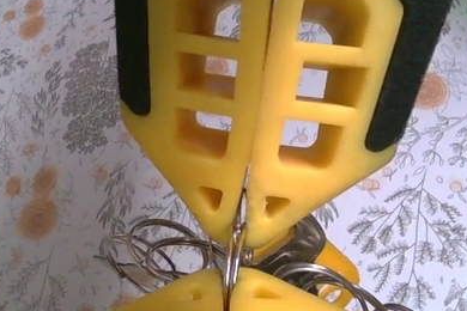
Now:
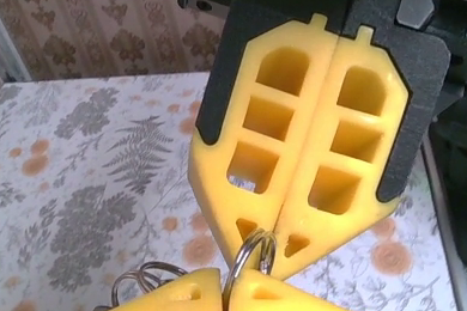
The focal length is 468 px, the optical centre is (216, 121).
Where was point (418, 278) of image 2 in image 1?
[454, 109]
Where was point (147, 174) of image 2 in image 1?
hidden
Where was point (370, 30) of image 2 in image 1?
moved
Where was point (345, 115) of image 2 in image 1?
moved
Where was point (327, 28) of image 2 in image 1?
moved
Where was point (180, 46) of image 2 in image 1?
out of view
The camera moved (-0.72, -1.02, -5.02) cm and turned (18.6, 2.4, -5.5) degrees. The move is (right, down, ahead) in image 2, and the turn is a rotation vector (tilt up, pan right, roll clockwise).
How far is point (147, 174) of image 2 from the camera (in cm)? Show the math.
Match in image 1: hidden, so can't triangulate
Depth ~ 63.0 cm
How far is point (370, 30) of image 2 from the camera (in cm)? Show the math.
Match in image 1: it moved, so can't triangulate
Depth ~ 11.1 cm
